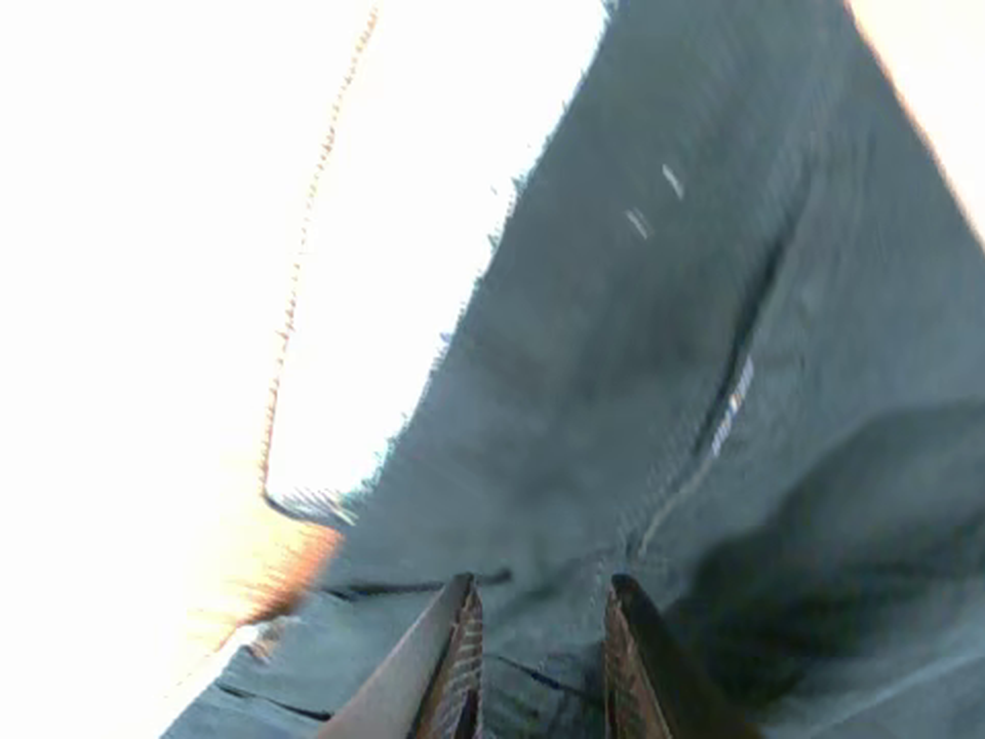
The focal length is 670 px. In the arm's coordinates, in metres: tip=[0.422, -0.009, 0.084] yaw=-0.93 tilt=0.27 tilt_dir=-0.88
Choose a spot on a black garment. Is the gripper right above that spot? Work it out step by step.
Black garment: at (745, 417)
Going straight down, the gripper lands at: (452, 350)
Gap right in the image ≈ 0.081 m
Gap up in the image ≈ -0.023 m
Image right, in the arm's axes = (cos(yaw), sin(yaw)) = (cos(-0.93), sin(-0.93)) = (0.598, -0.802)
Image up, in the arm's axes = (-sin(yaw), cos(yaw)) = (0.802, 0.598)
Move = gap right · image right + gap up · image up = 0.081 · (0.598, -0.802) + (-0.023) · (0.802, 0.598) = (0.030, -0.079) m
Goal = tip + move = (0.422, -0.009) + (0.030, -0.079) = (0.452, -0.088) m
Length of the move = √(0.030² + (-0.079)²) = 0.085 m
Lined up (within 0.02 m)? 0.085 ≥ 0.02, so no
